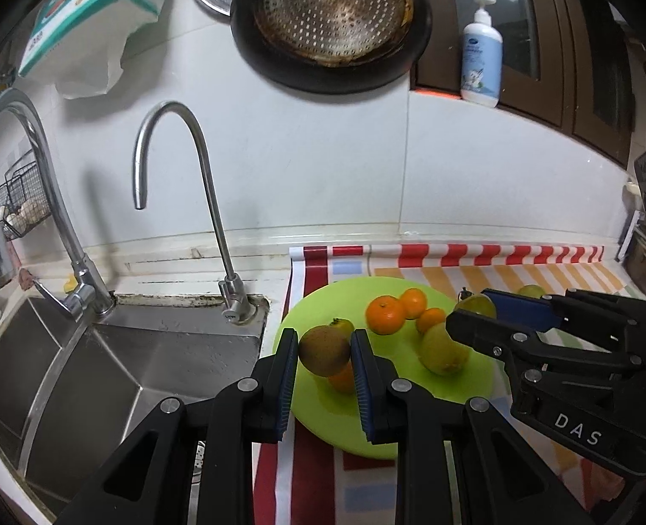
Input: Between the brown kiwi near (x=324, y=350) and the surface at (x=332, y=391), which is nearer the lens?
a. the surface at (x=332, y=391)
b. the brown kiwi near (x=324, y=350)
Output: b
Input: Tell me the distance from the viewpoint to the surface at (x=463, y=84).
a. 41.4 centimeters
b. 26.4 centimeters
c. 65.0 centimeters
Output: b
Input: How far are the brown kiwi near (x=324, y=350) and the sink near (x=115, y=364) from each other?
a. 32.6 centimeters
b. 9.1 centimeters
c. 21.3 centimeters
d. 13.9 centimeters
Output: a
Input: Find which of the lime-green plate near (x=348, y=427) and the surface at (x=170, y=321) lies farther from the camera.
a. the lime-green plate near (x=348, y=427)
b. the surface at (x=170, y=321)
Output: b
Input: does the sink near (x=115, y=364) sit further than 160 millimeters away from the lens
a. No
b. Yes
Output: b
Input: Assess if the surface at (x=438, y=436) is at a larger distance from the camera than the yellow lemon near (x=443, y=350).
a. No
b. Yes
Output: a
